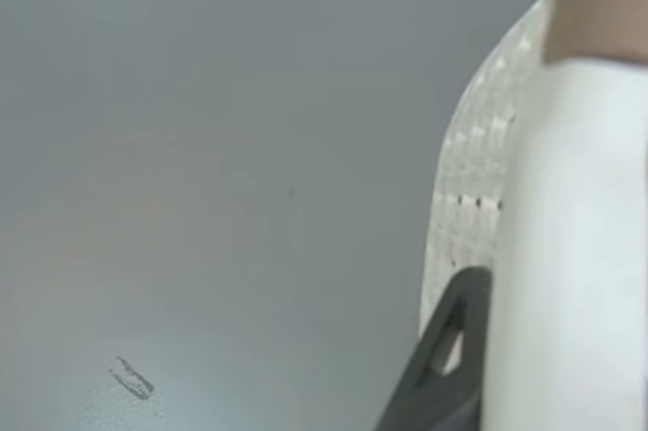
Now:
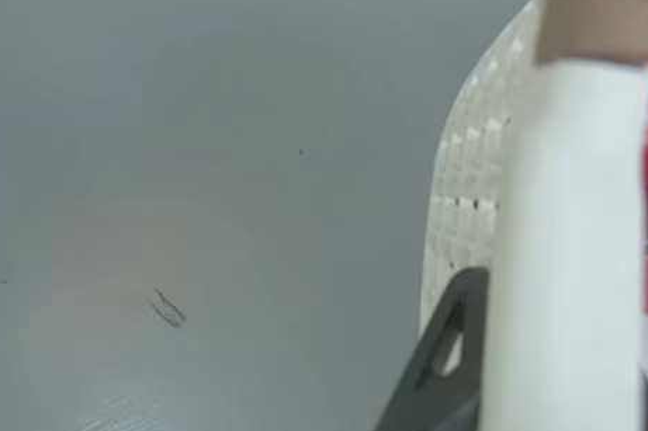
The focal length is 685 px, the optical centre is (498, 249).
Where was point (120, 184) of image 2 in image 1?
[49, 251]
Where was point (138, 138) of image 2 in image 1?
[68, 194]
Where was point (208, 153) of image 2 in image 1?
[157, 210]
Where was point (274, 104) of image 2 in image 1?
[237, 148]
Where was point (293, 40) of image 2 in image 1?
[258, 69]
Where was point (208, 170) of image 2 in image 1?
[158, 230]
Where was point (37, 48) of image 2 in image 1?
out of view
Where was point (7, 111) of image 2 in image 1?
out of view
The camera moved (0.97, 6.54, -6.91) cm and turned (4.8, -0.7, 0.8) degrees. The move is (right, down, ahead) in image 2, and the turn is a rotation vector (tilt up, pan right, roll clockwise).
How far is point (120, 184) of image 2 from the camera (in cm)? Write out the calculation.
Same point in image 1: (49, 251)
Lens distortion: too large to triangulate
Estimated depth ~ 37.6 cm
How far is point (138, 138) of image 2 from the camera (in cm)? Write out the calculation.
Same point in image 1: (68, 194)
Lens distortion: small
Corrected for the turn = (68, 194) rotated by (-4.8, 0.7, -0.8) degrees = (80, 258)
Parallax in y = 258 - 138 = 120 px
Pixels from centre = 258 - 249 = 9 px
Depth = (focal length * move down - pixels from centre * move ahead) / parallax = (685 * 6.54 - 9 * (-6.91)) / 120 = (4479.9 - (-62.19)) / 120 = 4542.09 / 120 = 37.9 cm
